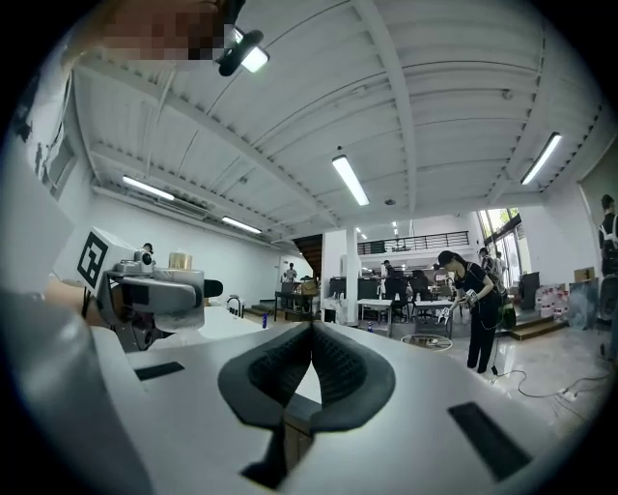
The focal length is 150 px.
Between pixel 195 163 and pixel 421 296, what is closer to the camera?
pixel 195 163

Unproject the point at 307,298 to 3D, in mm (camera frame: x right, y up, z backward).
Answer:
(-96, -1467, -4224)

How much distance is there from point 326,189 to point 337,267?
9.366 feet

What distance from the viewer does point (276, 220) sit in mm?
4523

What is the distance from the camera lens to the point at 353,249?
148.43 inches

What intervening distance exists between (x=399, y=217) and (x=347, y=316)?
2.843m

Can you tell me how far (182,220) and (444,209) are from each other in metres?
7.363

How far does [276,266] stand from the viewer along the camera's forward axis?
641.9 cm

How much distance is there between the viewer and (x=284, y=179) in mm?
2433

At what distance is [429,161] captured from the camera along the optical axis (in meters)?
1.794

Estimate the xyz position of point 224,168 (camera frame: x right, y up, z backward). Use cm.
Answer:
(-158.5, 147.6, -226.6)

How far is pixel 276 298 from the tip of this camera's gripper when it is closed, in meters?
4.550

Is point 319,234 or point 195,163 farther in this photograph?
point 319,234

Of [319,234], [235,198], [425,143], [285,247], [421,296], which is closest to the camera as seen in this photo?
[425,143]

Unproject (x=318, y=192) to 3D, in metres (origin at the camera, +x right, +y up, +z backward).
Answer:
(0.159, 1.206, -3.024)

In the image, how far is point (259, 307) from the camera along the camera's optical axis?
17.070 feet

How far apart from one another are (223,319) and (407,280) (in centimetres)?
373.0

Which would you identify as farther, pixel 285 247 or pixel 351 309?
pixel 285 247

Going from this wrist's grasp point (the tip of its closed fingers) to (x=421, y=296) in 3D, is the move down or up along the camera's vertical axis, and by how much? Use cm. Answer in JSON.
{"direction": "down", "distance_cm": 97.0}

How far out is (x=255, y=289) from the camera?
561.8cm

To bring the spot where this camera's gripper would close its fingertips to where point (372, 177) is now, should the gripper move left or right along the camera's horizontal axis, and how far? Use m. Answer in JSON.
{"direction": "right", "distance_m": 1.131}

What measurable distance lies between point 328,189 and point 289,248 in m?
3.552

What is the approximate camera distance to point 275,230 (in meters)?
4.762

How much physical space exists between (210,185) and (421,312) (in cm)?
570.3

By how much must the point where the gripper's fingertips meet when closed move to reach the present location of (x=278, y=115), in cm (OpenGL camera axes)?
(-38.6, 168.4, -129.3)

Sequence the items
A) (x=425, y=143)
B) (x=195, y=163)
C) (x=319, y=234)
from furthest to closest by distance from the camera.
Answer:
1. (x=319, y=234)
2. (x=195, y=163)
3. (x=425, y=143)

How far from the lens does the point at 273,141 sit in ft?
5.896
